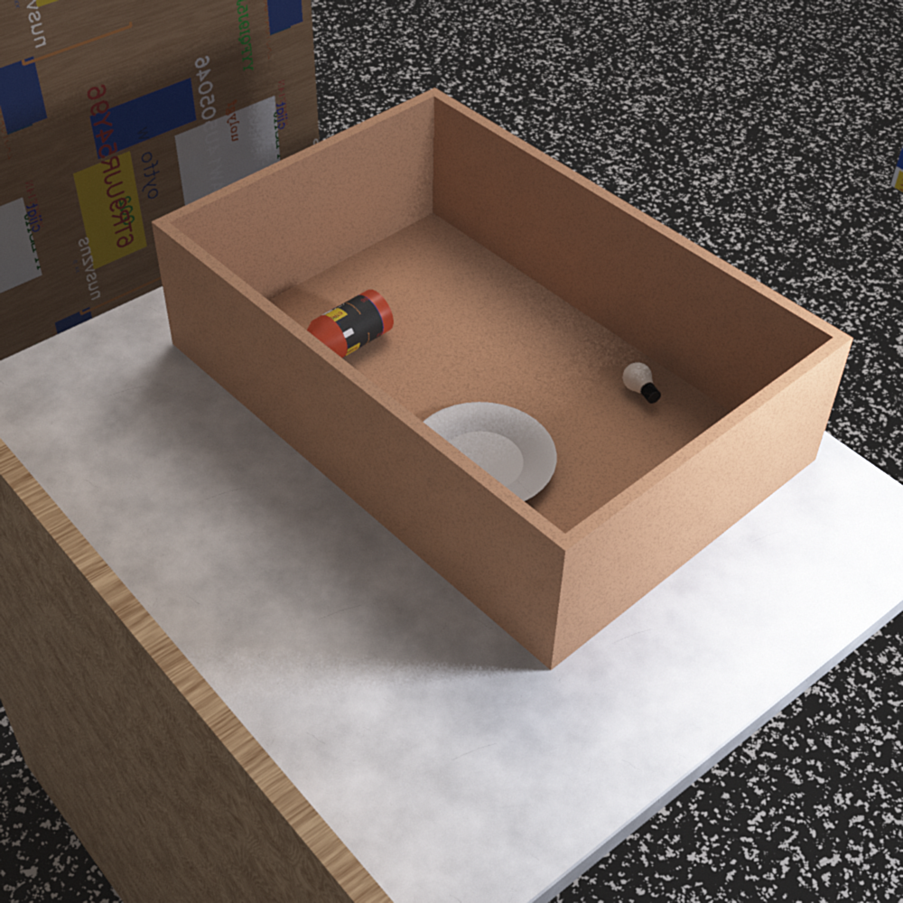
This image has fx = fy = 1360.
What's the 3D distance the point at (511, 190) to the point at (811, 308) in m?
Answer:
1.34 m.
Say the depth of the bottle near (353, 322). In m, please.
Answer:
1.50 m.
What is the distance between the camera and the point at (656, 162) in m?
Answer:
3.10 m.
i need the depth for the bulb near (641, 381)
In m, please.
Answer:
1.47 m.
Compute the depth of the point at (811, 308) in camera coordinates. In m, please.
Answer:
2.75 m.
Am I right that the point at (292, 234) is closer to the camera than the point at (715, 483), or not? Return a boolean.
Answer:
False
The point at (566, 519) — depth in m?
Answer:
1.37 m.
